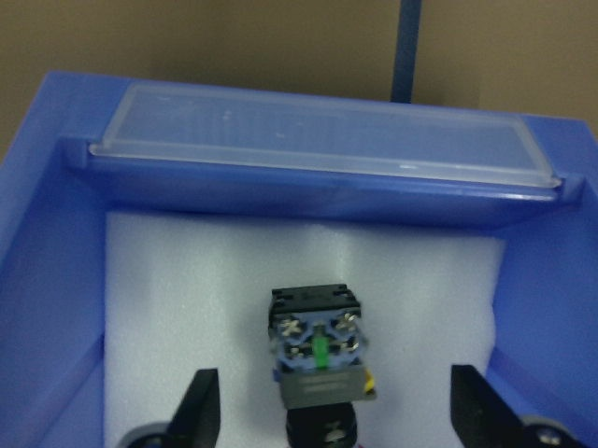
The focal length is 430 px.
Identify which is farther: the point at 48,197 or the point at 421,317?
the point at 421,317

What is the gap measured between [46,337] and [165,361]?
62 millimetres

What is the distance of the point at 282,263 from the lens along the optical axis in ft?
0.60

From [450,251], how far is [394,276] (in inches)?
1.07

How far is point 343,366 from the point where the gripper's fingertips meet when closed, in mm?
6

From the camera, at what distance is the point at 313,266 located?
186 millimetres

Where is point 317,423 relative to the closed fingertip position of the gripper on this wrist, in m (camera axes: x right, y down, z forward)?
(-0.006, 0.018, 0.004)

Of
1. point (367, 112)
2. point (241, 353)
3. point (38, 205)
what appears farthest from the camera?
point (241, 353)

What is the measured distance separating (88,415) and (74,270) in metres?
0.06

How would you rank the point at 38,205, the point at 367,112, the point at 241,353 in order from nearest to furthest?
the point at 38,205
the point at 367,112
the point at 241,353

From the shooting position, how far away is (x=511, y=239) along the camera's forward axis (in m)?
0.19

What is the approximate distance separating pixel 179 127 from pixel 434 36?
13.3cm

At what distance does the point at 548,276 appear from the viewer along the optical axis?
169 millimetres

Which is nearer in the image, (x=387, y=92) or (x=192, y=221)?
(x=192, y=221)

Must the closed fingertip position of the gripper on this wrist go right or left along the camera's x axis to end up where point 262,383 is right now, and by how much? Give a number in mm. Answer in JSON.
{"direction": "left", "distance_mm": 29}

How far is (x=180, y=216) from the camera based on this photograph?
177mm

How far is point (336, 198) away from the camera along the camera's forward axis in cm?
15.8

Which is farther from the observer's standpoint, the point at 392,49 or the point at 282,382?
the point at 392,49

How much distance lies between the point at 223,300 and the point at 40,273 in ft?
0.24

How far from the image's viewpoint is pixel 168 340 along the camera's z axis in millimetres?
184

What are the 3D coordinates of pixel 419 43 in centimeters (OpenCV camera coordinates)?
(5.6, -8.5, 20.5)

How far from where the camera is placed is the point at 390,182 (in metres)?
0.15

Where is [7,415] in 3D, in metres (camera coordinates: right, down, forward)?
(-0.077, 0.051, 0.114)

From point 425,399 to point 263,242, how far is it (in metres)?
0.11

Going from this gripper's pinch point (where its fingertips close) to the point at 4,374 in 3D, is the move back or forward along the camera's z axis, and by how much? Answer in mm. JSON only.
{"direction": "back", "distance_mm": 49}

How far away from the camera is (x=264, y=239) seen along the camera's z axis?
182 millimetres

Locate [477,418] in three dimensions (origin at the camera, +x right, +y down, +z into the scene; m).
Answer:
(0.051, 0.056, 0.125)
